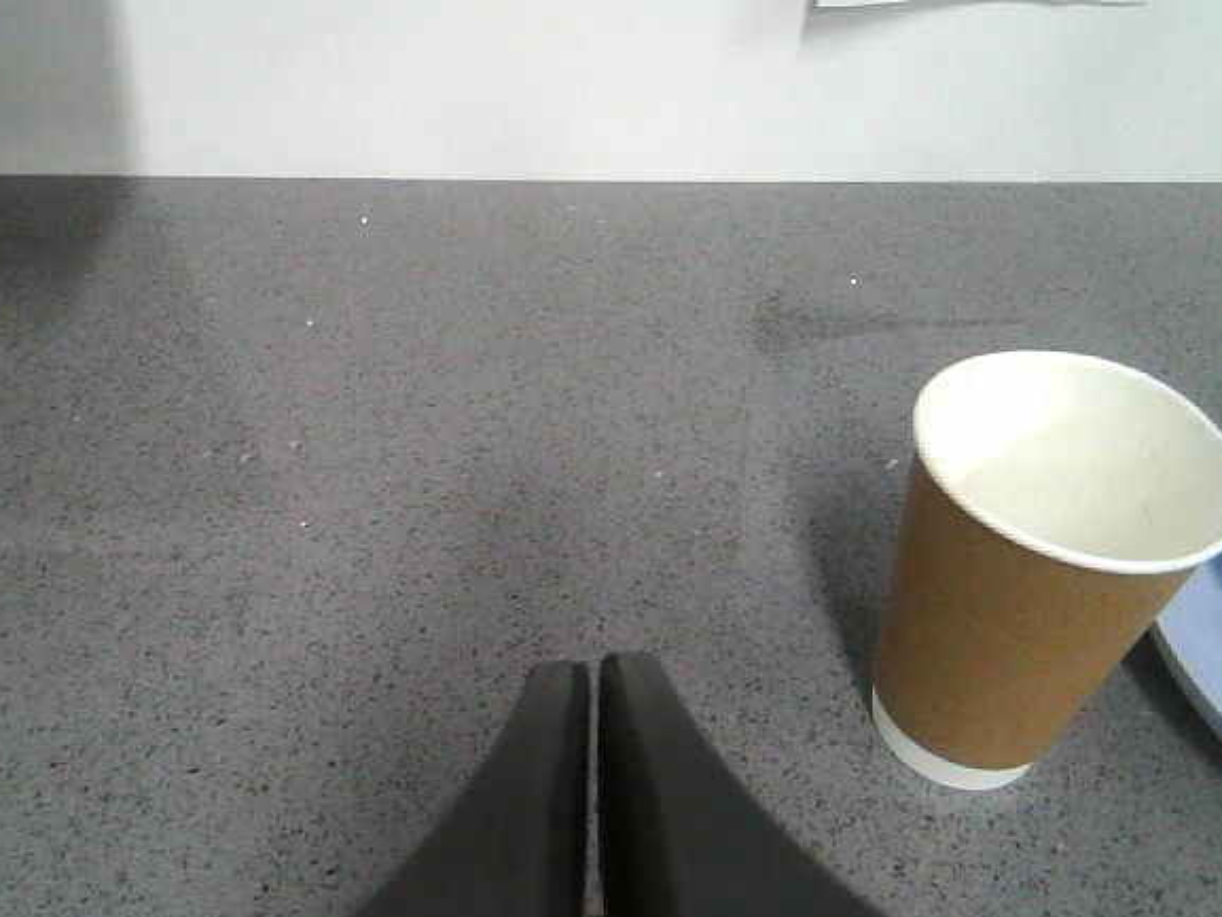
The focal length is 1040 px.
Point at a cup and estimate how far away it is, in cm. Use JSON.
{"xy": [1072, 486], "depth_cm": 33.1}
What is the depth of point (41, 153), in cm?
63.7
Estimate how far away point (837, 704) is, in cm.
38.2
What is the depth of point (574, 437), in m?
0.489
